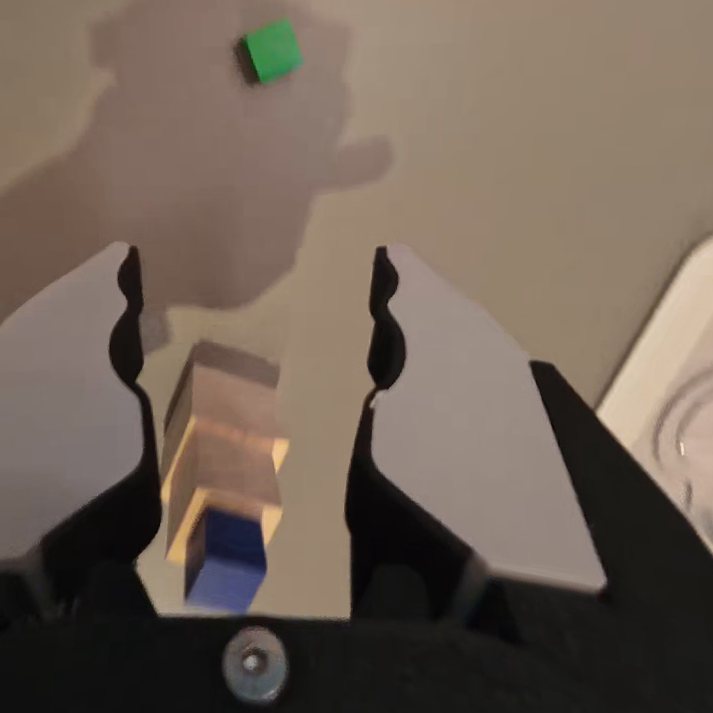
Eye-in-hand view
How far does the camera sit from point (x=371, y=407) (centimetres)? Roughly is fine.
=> 9 centimetres
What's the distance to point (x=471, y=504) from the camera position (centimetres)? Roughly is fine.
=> 7 centimetres
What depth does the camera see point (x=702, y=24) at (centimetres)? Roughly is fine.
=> 27 centimetres
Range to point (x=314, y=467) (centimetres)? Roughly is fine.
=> 34 centimetres
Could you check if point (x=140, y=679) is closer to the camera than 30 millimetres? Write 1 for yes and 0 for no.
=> 0
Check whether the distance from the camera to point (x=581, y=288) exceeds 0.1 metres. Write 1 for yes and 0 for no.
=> 1
